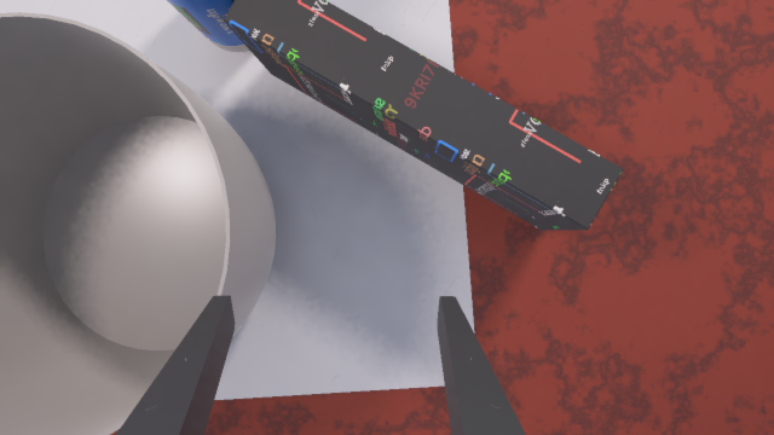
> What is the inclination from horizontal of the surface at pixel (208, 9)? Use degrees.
approximately 90°
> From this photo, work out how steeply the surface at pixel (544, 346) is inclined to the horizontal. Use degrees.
approximately 0°
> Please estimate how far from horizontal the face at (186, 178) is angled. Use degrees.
approximately 0°
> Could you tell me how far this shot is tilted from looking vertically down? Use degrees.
approximately 3°
